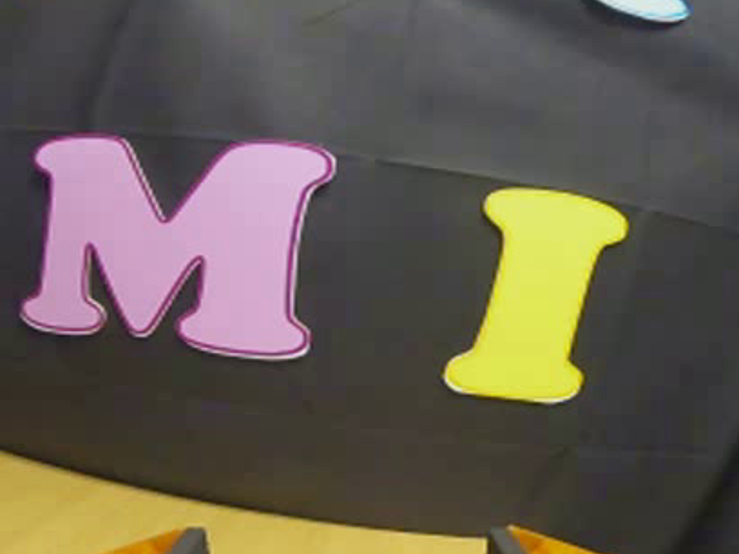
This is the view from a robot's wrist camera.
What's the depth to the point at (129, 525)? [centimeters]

Roughly 59.7 centimeters.

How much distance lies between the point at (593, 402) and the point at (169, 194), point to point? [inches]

Roughly 21.9 inches.

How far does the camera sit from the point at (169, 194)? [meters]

Roughly 0.587 meters.

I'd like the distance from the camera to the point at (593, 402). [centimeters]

Roughly 58.9 centimeters.

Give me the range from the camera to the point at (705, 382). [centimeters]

Roughly 57.7 centimeters.

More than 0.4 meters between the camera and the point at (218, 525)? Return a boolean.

True

